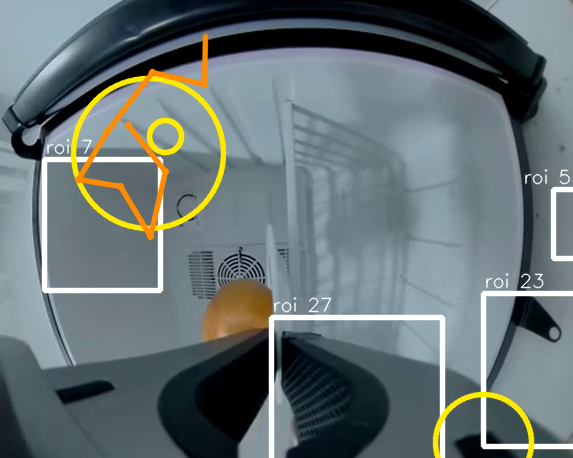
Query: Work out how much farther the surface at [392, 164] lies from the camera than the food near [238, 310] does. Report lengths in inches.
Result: 5.2
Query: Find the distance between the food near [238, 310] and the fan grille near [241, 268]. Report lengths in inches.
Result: 7.0
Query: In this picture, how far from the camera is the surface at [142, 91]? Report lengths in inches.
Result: 3.5
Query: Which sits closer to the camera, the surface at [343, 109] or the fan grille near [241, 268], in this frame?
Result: surface at [343, 109]
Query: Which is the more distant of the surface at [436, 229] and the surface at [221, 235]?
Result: surface at [221, 235]
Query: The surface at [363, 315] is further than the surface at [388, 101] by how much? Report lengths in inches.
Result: 7.2
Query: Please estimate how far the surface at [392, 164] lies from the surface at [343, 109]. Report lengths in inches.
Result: 6.6
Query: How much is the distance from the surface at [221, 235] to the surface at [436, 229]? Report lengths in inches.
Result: 12.1
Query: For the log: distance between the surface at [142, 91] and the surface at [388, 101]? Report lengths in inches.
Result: 7.0
